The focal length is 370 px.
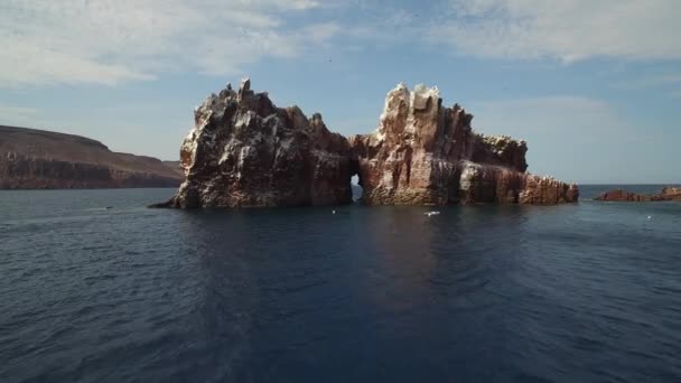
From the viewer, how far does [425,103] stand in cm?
7650

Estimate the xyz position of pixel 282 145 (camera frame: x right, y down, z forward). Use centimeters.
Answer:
(-1134, -914, 7288)

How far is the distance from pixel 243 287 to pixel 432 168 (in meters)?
59.8

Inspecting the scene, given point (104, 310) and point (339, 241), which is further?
point (339, 241)

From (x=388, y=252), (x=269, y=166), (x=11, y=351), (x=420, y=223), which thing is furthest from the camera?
(x=269, y=166)

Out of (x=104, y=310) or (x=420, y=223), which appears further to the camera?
(x=420, y=223)

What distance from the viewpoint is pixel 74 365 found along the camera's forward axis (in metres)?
12.8

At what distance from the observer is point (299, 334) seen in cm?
1551

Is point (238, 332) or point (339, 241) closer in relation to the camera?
point (238, 332)

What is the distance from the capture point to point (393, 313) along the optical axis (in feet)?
58.6

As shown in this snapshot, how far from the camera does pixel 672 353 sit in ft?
45.2

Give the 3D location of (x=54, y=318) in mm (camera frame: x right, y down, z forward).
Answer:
(-13201, 5864, 17094)

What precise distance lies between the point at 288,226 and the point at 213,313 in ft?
95.5

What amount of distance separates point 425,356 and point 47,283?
22821 millimetres

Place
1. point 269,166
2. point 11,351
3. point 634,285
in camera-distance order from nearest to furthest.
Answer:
1. point 11,351
2. point 634,285
3. point 269,166

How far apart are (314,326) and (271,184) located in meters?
59.0

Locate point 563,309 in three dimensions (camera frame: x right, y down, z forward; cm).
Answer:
(1094, 578, 1814)

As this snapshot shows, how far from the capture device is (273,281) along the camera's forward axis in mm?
23047

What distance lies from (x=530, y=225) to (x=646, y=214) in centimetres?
3136

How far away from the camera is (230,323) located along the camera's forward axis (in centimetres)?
1675

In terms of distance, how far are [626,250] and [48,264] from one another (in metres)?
47.2

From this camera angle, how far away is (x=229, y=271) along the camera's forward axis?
2553 centimetres

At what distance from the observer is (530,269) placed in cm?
2591
